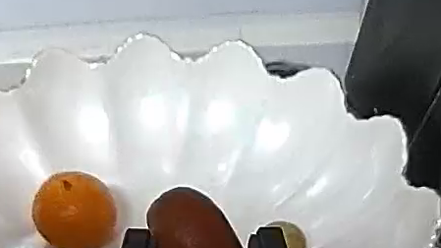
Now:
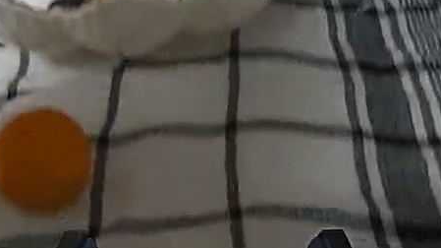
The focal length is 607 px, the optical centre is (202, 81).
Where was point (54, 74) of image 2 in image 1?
out of view
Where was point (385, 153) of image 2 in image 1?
out of view
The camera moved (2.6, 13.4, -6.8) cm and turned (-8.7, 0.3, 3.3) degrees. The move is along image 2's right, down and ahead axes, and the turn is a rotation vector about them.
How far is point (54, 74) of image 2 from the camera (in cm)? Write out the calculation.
Match in image 1: out of view, so can't triangulate
Depth by eye ≈ 32.4 cm
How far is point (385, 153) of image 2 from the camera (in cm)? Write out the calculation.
Match in image 1: out of view, so can't triangulate
Depth by eye ≈ 27.0 cm
